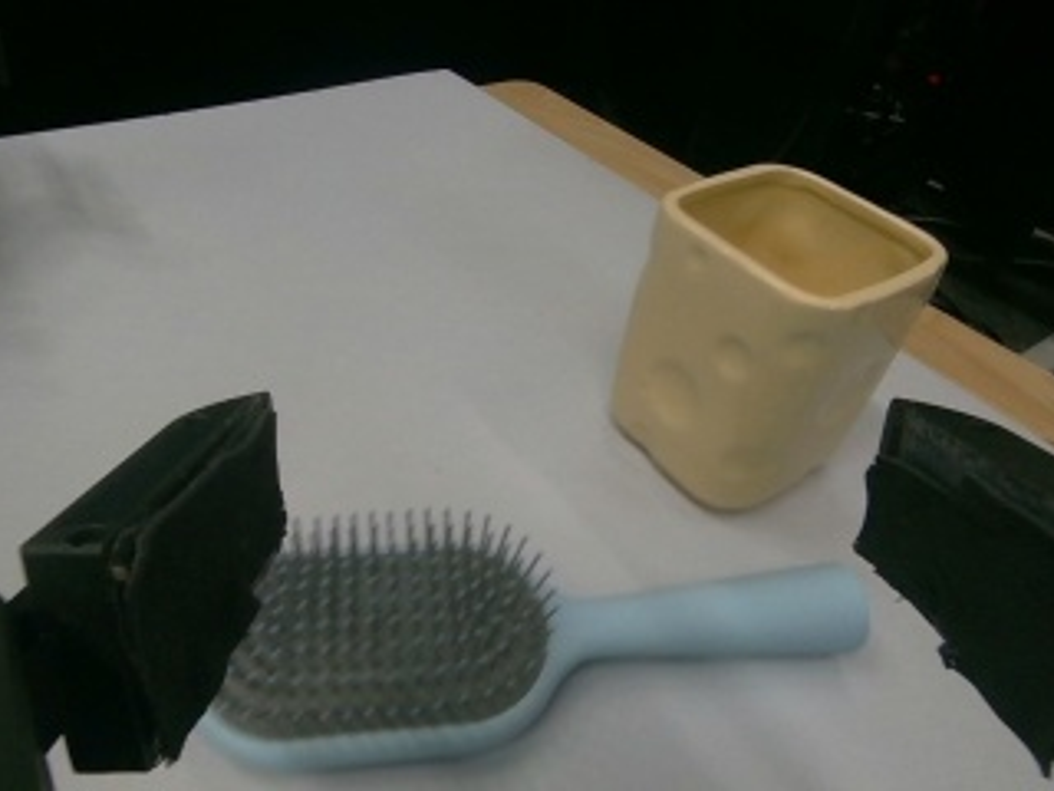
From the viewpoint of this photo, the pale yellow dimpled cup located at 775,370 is 24.1 cm away.
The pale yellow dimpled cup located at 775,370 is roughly 10.0 cm across.
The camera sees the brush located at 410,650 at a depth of 21.6 cm.
